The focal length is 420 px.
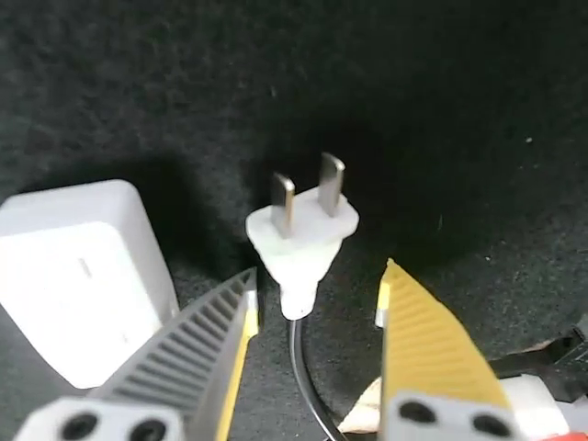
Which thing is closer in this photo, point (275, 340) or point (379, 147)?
point (379, 147)

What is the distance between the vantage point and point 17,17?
0.077m

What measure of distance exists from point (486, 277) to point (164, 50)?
0.118 metres

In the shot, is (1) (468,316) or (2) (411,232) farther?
(1) (468,316)

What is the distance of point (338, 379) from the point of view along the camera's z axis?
6.51 inches

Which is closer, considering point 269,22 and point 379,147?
point 269,22

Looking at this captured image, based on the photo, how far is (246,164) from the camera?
4.04 inches

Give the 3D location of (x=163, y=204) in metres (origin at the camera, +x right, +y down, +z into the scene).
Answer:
(-0.031, -0.003, 0.107)

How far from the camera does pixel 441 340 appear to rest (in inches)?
3.70

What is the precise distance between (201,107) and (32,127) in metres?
0.036

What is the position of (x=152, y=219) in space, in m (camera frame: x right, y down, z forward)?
(-0.034, 0.001, 0.110)

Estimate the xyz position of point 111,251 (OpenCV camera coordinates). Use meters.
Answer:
(-0.037, 0.008, 0.090)

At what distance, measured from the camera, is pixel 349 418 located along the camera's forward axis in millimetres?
185

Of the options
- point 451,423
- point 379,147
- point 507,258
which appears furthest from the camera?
point 507,258

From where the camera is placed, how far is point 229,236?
11.6cm

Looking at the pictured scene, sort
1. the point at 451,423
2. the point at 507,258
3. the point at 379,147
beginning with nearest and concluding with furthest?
the point at 451,423 < the point at 379,147 < the point at 507,258

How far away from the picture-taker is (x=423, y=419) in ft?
0.248

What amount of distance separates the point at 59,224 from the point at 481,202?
107 millimetres

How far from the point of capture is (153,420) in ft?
0.233

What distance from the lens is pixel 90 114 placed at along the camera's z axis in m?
0.090

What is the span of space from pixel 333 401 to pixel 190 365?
0.106 metres

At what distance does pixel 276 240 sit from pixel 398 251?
4.6 cm
